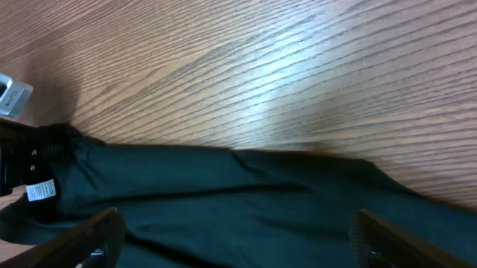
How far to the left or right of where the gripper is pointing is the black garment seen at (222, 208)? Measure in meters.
Left by 0.019 meters.
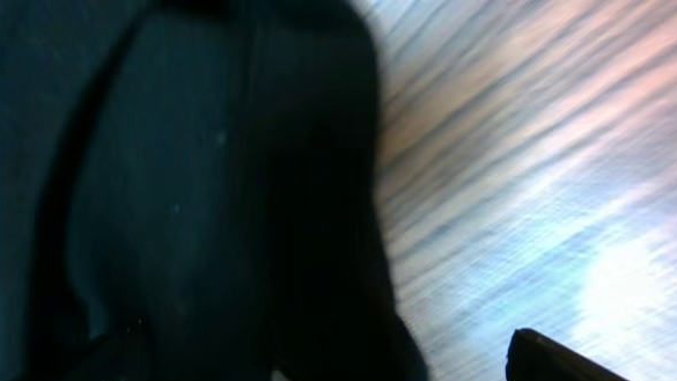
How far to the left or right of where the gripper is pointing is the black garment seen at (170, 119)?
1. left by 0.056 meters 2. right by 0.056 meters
1
